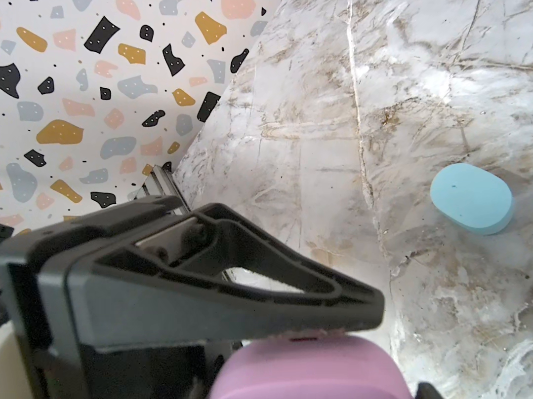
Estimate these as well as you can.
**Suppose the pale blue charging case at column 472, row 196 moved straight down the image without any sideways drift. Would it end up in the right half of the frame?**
Yes

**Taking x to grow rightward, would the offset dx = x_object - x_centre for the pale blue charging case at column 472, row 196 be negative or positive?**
Positive

